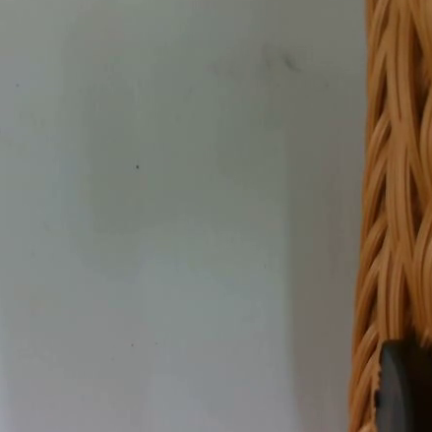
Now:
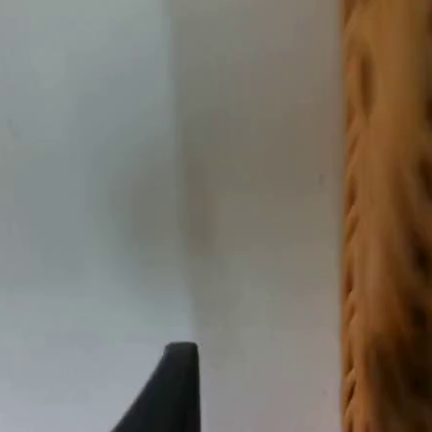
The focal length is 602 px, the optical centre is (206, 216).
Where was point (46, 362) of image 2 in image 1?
out of view
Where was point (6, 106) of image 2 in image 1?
out of view
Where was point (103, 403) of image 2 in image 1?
out of view
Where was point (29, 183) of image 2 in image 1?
out of view
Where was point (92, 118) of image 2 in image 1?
out of view
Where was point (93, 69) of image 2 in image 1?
out of view
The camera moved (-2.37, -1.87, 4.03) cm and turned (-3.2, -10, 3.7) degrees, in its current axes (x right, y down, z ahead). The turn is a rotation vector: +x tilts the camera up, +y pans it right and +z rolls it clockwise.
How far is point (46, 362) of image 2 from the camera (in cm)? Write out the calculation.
In image 1: out of view, so can't triangulate
Depth by eye: about 16.7 cm
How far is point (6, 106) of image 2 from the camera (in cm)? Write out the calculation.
In image 1: out of view, so can't triangulate
Depth by eye: about 15.0 cm
